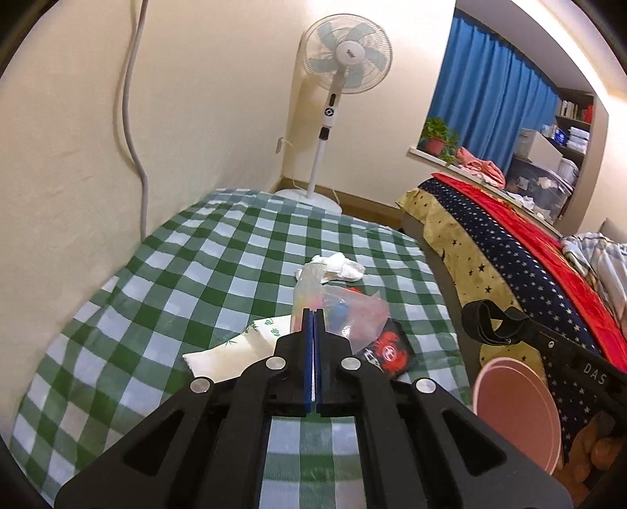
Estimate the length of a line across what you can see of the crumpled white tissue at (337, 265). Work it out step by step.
True size ≈ 4.1 cm
Opposite edges: (337, 252), (339, 280)
Size in pixels = √((339 - 337)² + (280 - 252)²) = 28 px
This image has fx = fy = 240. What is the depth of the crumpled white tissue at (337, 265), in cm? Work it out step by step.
Distance from the camera = focal length × true size / size in pixels = 240 × 4.1 / 28 = 35.1 cm
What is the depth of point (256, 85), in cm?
55.0
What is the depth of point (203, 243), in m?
0.33
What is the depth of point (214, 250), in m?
0.33
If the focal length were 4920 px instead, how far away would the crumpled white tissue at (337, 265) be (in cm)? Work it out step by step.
Distance from the camera = focal length × true size / size in pixels = 4920 × 4.1 / 28 = 720.4 cm
